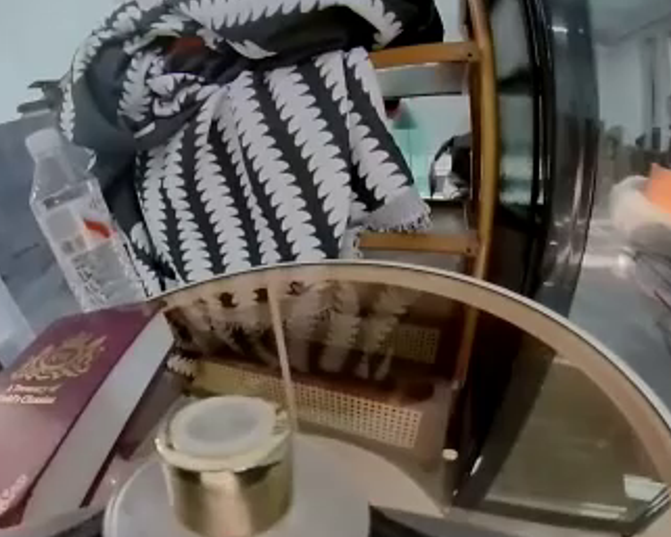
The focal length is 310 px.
Is it more than 20 inches from the camera to the spot at pixel column 90, row 322?
=> no
Let me check the distance from the spot at pixel column 162, row 316 to the spot at pixel column 63, row 159. Measure in inches. Just the number.
=> 7.2
I'd like to know the distance between the spot at pixel column 63, row 291 and the spot at pixel column 86, row 232. Measure in inches. Just the number.
=> 16.4
Would you say the spot at pixel column 162, row 316 sits under 20 inches away from the camera?
=> yes
Find the depth of the spot at pixel column 63, row 291. Measure in inches. Just the number.
=> 19.6
Find the distance between the spot at pixel column 400, row 214 and the spot at pixel column 253, row 276. Measure in inches. Just the number.
=> 8.1
Tell me how far into the scene the spot at pixel column 400, row 214 sits, measured from the camera. Measure in inches. Just the number.
=> 16.8
